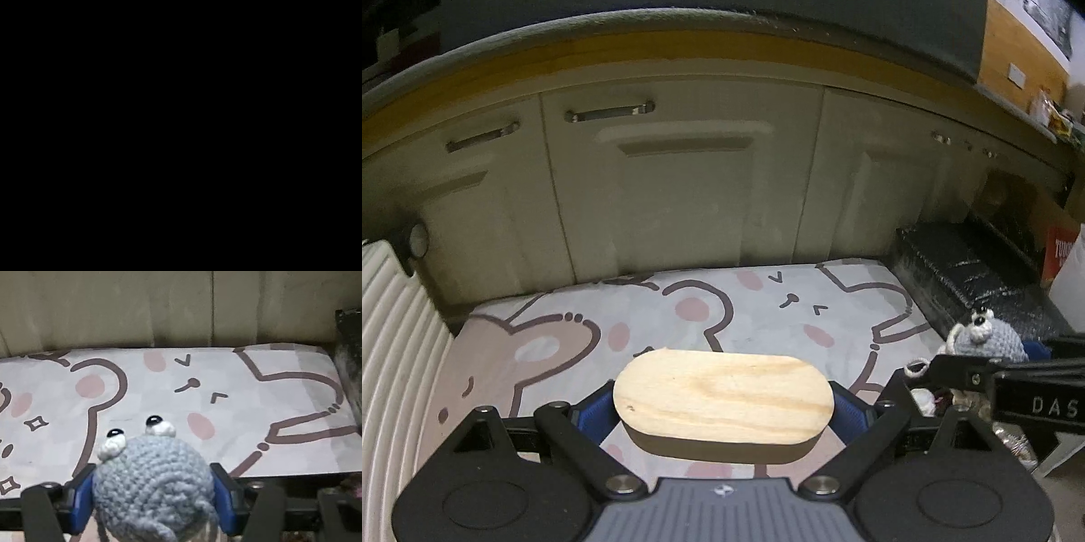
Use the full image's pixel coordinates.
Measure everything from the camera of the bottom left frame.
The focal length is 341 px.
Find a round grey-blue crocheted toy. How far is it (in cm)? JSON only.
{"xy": [154, 492], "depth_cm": 10.7}
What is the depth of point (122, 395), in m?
0.47
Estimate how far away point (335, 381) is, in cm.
44.7
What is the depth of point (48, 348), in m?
0.55
